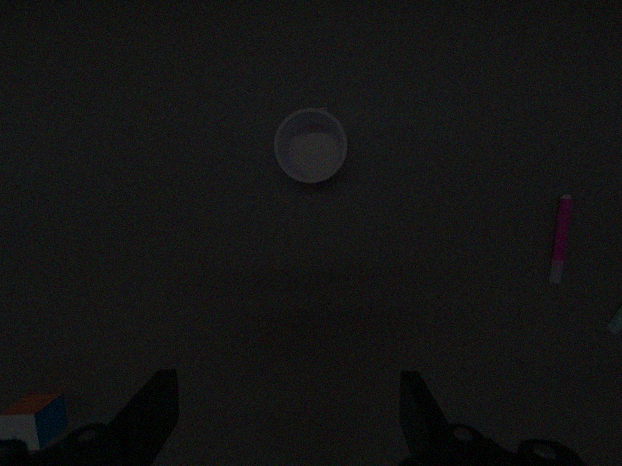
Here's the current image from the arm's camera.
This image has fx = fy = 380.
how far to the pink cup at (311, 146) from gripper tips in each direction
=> Move 0.6 cm to the right, 16.0 cm up and 39.4 cm forward.
